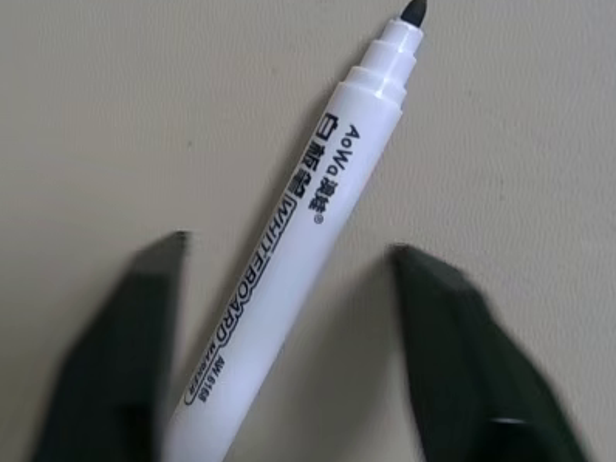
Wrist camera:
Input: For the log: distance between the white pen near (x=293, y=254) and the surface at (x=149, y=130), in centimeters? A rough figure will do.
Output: 5 cm.
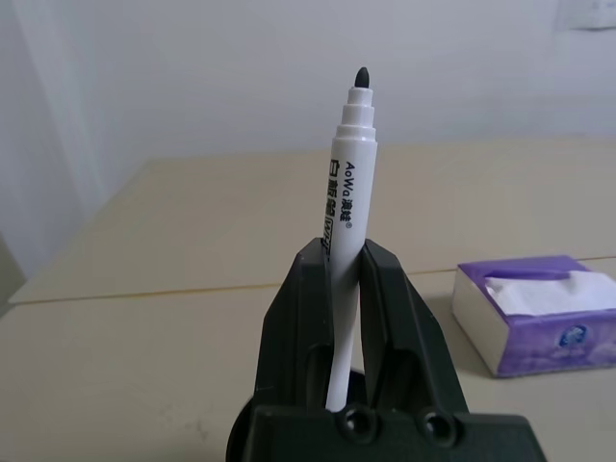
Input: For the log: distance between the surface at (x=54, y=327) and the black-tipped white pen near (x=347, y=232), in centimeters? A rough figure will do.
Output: 42 cm.
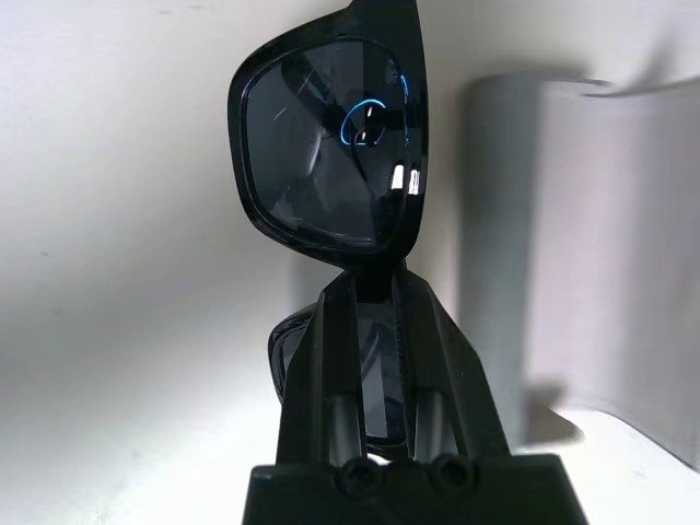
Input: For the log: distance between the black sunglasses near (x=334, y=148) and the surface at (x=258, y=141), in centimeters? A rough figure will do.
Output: 2 cm.
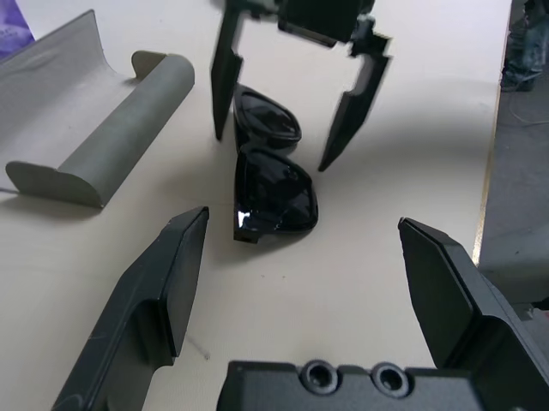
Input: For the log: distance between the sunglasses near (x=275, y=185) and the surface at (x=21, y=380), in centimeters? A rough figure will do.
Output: 15 cm.
